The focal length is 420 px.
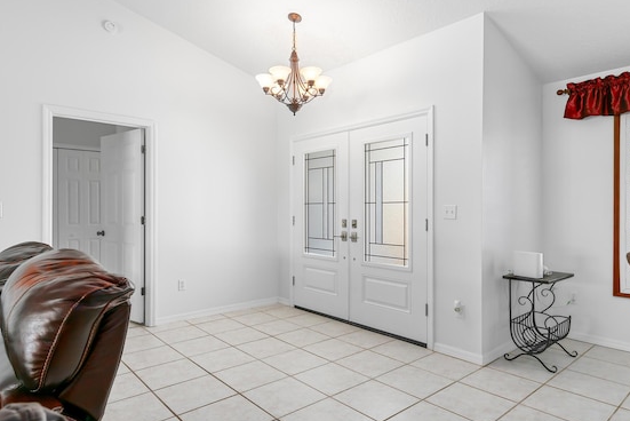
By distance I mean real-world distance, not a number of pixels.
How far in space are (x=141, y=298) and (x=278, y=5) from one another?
10.5ft

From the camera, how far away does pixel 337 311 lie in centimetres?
457

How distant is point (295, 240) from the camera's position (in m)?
5.11

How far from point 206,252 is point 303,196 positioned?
1306 mm

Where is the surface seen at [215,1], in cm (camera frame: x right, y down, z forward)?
(-91, -191, 380)

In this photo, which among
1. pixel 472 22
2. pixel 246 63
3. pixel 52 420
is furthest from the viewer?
pixel 246 63

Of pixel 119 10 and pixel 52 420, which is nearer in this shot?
pixel 52 420

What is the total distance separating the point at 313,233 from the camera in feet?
16.0

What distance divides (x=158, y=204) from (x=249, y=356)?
6.31 feet

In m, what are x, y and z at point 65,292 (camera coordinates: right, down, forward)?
(-0.69, 0.23, 1.15)

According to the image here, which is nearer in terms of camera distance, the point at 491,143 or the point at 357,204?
the point at 491,143

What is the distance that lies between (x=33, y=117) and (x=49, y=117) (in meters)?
0.12

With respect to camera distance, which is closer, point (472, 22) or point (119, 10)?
point (472, 22)

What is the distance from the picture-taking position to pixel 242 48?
4519 millimetres

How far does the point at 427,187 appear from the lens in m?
3.68

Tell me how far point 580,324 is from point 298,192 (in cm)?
321

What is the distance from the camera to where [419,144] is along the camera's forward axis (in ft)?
12.3

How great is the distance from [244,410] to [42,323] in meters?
1.73

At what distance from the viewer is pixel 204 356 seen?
3472 mm

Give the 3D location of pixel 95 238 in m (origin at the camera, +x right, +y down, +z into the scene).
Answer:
(-3.02, 0.39, 5.72)

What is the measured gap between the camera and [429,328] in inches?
144

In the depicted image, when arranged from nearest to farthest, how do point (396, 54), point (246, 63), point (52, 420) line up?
point (52, 420) < point (396, 54) < point (246, 63)

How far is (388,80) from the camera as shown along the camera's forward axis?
403cm
